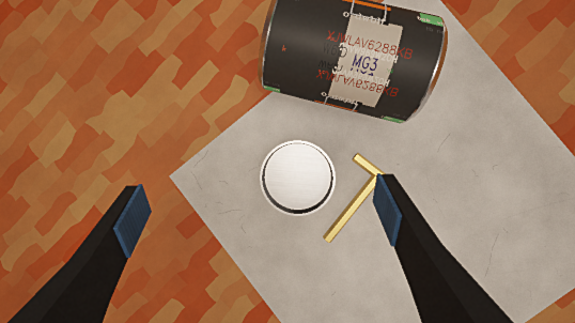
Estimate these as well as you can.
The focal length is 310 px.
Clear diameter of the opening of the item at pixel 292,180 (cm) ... 5.7
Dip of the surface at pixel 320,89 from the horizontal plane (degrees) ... 59
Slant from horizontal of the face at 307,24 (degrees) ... 2
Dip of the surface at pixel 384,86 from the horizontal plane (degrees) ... 36
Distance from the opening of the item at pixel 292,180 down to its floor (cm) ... 1.3
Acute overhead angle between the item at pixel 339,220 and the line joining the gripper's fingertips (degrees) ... 50
